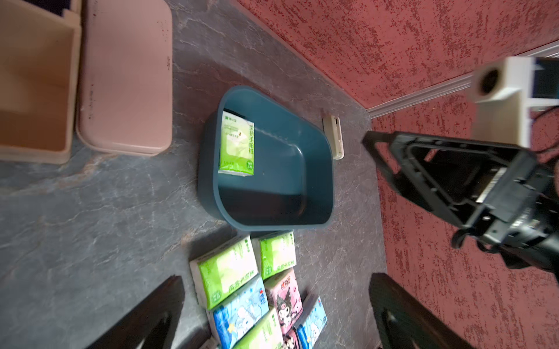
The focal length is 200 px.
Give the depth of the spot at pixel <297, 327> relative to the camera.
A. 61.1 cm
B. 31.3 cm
B. 31.3 cm
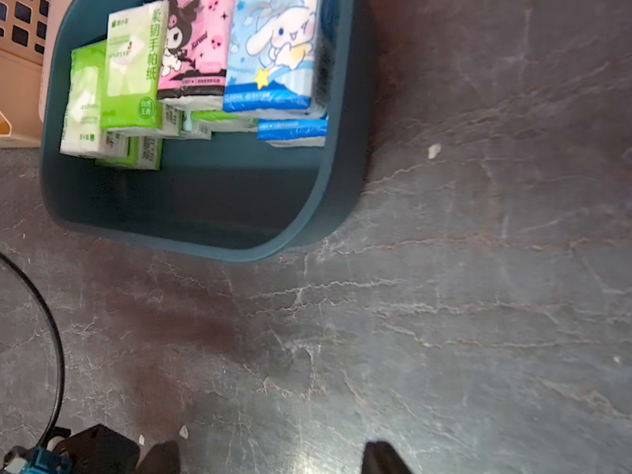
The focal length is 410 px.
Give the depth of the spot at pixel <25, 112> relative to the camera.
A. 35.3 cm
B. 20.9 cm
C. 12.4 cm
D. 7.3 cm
A. 35.3 cm
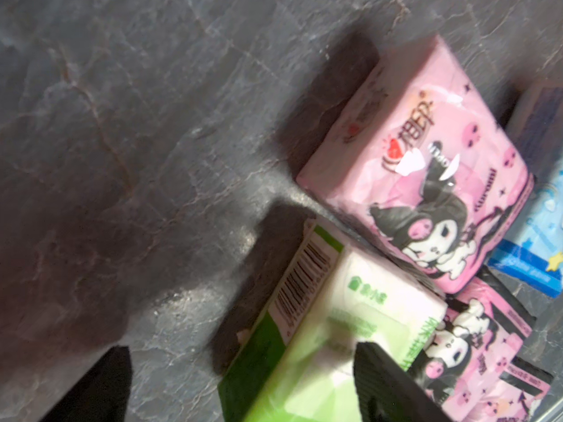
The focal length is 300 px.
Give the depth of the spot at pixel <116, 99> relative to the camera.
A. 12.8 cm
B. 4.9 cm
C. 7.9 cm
C. 7.9 cm
